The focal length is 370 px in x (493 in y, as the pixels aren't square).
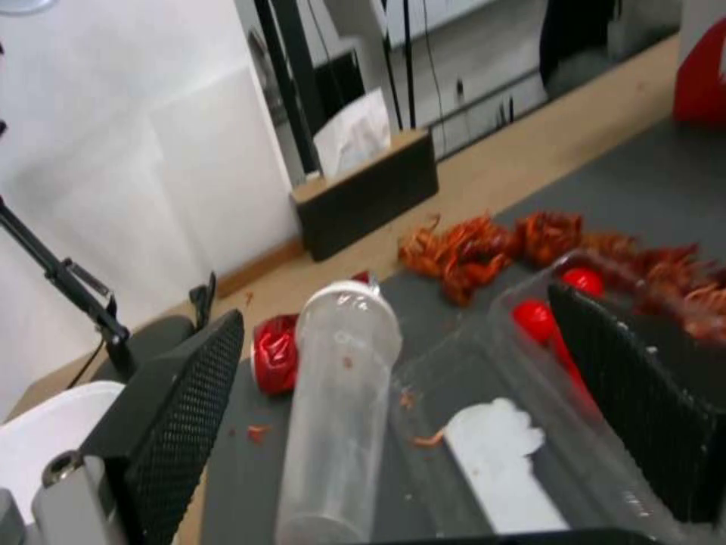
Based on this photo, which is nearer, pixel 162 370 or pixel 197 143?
pixel 162 370

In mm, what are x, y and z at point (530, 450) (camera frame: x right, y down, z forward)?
(114, 88, 245)

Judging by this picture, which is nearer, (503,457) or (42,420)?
(503,457)

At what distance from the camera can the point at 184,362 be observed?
8.8cm

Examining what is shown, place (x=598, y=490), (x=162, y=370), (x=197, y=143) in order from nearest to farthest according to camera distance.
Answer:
(x=162, y=370) → (x=598, y=490) → (x=197, y=143)

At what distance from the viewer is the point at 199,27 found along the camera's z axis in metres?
0.562

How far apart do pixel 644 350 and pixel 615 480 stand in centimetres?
17.3

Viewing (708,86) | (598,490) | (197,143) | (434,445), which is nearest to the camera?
(598,490)

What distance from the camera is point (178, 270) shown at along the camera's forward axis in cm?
63.6

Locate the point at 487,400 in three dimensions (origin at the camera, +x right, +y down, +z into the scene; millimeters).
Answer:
(100, 74, 291)

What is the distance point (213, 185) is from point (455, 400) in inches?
18.84

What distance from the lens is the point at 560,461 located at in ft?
0.757

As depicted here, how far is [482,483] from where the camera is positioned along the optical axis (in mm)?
242

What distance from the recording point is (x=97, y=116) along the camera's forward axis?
22.21 inches

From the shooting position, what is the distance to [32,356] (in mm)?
621

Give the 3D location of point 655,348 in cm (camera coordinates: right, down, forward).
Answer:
(6.5, 1.2, 8.0)

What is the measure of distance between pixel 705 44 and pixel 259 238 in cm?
63.6

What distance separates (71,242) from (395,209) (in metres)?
0.527

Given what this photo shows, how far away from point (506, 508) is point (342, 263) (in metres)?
0.379

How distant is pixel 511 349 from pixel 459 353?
47 millimetres

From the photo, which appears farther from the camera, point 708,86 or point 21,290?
point 21,290

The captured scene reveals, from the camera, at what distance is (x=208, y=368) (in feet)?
0.313

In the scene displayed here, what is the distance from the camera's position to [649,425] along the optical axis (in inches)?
3.06
